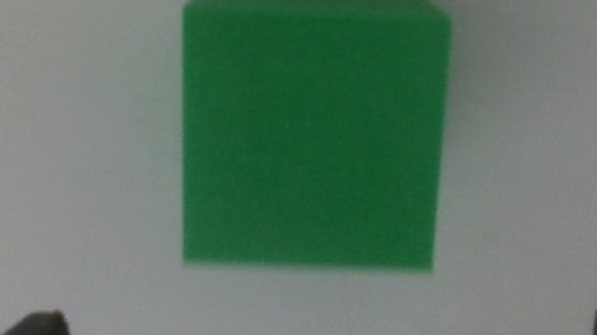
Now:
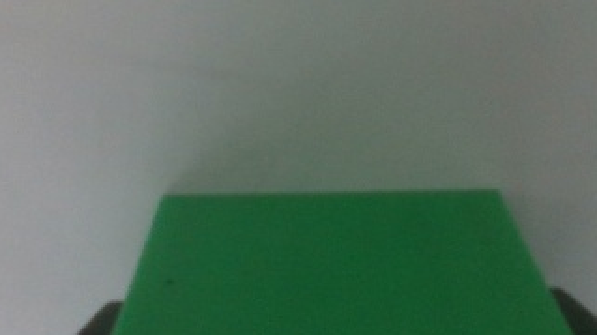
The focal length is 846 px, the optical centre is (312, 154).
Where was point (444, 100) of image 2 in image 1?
out of view
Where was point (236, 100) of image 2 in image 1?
out of view
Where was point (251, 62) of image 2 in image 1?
out of view
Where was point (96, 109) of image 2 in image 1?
out of view
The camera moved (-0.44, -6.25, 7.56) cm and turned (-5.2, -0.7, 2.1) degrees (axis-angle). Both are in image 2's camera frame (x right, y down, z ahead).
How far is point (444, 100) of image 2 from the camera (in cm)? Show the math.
Match in image 1: out of view, so can't triangulate
Depth by eye ≈ 11.7 cm
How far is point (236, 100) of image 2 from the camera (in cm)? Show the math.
Match in image 1: out of view, so can't triangulate
Depth by eye ≈ 11.7 cm
